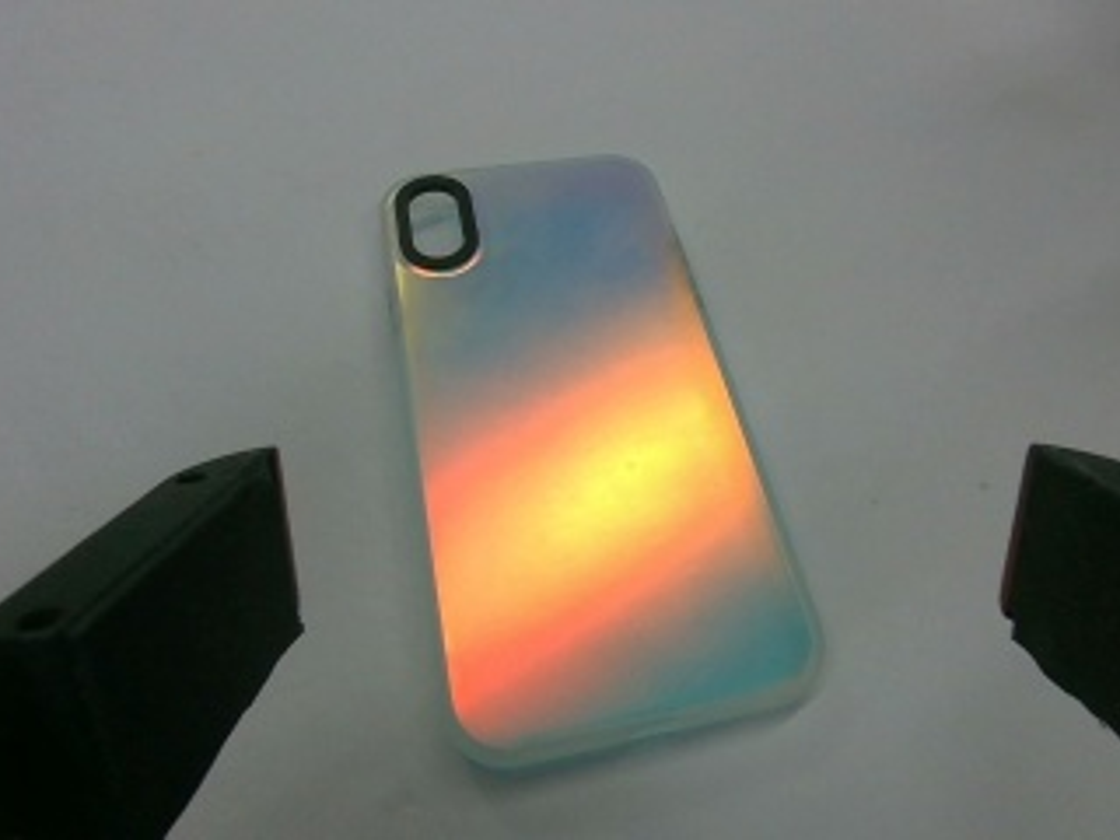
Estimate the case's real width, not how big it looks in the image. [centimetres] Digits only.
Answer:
7.6
